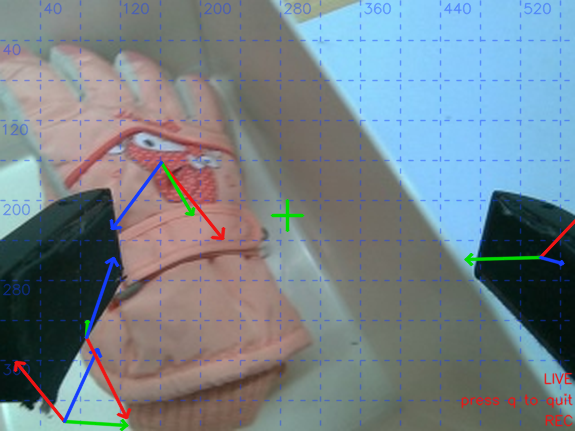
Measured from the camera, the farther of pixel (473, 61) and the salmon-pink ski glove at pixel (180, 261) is pixel (473, 61).
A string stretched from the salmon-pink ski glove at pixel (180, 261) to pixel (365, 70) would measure 22.2 centimeters.
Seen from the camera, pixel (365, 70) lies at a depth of 31.0 centimeters.
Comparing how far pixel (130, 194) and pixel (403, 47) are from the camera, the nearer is pixel (130, 194).
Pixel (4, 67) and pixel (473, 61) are 32.7 centimeters apart.
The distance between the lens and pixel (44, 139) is 19.1 centimeters.
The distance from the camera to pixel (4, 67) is 20.5 centimeters.
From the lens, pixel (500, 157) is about 28.7 centimeters away.
